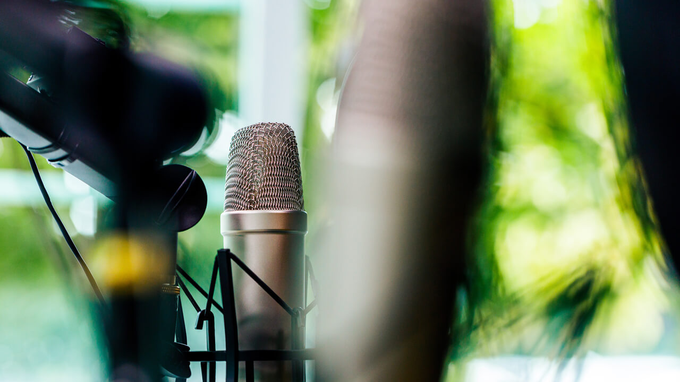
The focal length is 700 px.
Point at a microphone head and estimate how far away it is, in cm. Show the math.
Position in the image: (264, 170)
Endpoints: (260, 209), (267, 123)
Apparent size = √((267 - 260)² + (209 - 123)²) = 86 px
Real size ≈ 5.4 cm
Distance = focal length · real size / apparent size = 700 · 5.4 / 86 = 44.0 cm
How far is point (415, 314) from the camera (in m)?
0.272
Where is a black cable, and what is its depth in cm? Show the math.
Position in the image: (61, 225)
Endpoints: (20, 143), (103, 305)
Apparent size = √((103 - 20)² + (305 - 143)²) = 182 px
Real size ≈ 10.8 cm
Distance = focal length · real size / apparent size = 700 · 10.8 / 182 = 41.5 cm
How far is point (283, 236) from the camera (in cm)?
42.3
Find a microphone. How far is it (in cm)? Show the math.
Position in the image: (265, 233)
Endpoints: (263, 123), (269, 378)
Apparent size = √((269 - 263)² + (378 - 123)²) = 255 px
Real size ≈ 15.6 cm
Distance = focal length · real size / apparent size = 700 · 15.6 / 255 = 42.8 cm
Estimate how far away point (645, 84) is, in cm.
35.0
